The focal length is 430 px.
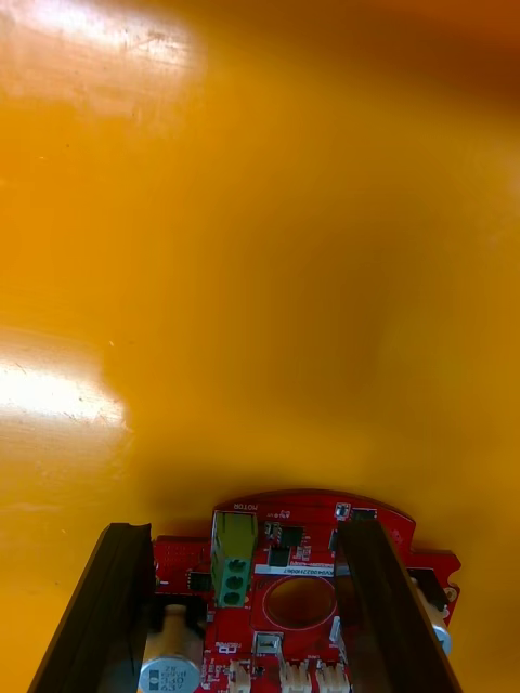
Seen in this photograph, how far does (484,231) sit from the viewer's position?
8.1cm

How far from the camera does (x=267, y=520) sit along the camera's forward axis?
110 mm

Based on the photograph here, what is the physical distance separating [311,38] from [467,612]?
0.167 metres

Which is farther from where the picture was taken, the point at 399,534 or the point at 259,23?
the point at 399,534

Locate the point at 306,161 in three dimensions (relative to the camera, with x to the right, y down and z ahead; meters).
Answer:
(0.010, -0.031, 0.075)

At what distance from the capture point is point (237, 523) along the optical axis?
0.108 m

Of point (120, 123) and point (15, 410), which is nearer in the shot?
point (120, 123)

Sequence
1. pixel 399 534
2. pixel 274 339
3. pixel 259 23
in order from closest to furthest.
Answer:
1. pixel 259 23
2. pixel 274 339
3. pixel 399 534

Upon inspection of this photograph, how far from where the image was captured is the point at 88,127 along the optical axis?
71 mm

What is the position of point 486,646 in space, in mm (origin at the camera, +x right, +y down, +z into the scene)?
(83, 109, 148)

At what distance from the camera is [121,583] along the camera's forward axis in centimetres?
8.5

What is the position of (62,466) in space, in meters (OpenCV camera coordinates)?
(-0.046, 0.032, 0.104)

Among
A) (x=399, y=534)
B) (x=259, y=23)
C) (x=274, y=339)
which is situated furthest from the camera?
(x=399, y=534)

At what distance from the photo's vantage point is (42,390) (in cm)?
9.4

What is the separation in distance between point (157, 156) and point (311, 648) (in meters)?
0.138

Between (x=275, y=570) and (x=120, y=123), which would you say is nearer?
(x=120, y=123)

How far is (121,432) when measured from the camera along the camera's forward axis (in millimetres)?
100

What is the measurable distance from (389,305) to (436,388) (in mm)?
25

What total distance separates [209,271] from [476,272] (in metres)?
0.053

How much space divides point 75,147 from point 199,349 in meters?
0.044

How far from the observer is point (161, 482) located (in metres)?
0.108

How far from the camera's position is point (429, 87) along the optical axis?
0.070 metres

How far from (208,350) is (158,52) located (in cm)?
5.4
